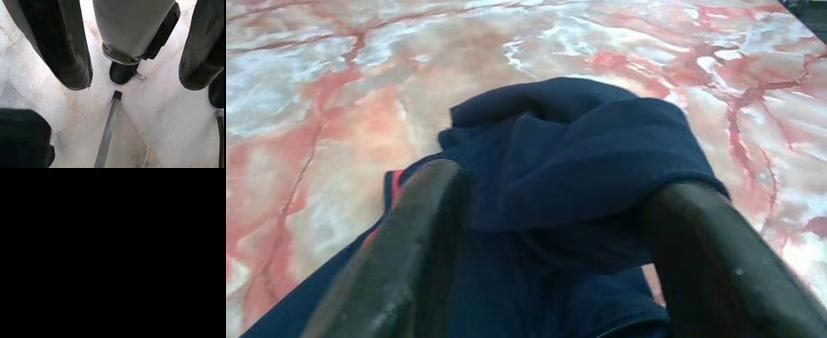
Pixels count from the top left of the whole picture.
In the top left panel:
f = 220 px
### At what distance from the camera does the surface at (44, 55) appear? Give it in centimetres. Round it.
Seen from the camera, the surface at (44, 55) lies at a depth of 8 centimetres.

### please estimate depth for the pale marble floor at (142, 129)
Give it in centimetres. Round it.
The distance from the camera to the pale marble floor at (142, 129) is 60 centimetres.

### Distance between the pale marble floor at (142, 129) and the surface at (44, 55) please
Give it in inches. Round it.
Measured point to point, the pale marble floor at (142, 129) and the surface at (44, 55) are 22 inches apart.

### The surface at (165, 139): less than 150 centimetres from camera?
Yes.

